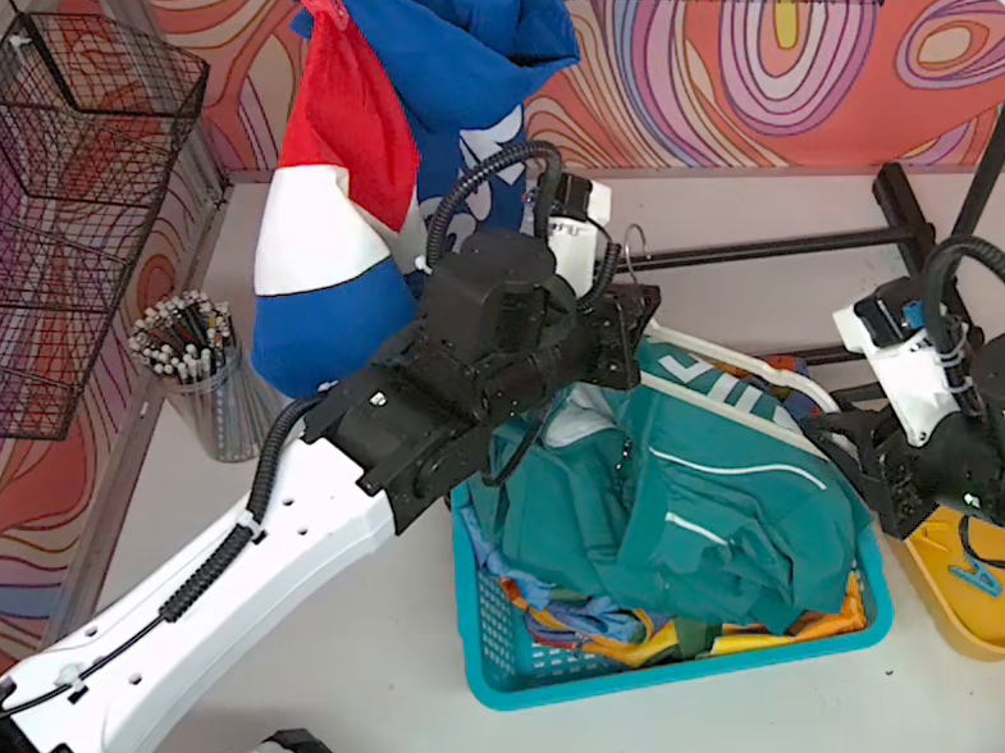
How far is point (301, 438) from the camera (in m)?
0.51
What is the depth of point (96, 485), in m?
1.00
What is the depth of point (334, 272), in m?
0.59
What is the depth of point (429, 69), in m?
0.63
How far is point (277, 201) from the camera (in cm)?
57.5
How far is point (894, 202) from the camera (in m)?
1.16
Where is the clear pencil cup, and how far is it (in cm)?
(183, 348), 83.9 cm
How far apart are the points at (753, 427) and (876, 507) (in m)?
0.15
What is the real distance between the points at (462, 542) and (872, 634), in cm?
34.9
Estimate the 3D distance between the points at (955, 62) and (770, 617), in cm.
71.1
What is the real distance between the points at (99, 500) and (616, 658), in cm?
58.7
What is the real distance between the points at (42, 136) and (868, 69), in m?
0.88
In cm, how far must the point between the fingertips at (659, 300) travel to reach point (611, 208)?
10.4
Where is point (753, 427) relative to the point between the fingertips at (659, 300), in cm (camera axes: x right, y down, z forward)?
6.8, 9.3, -2.7
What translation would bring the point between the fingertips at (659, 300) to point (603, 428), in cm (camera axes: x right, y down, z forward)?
-4.5, 11.4, 8.8
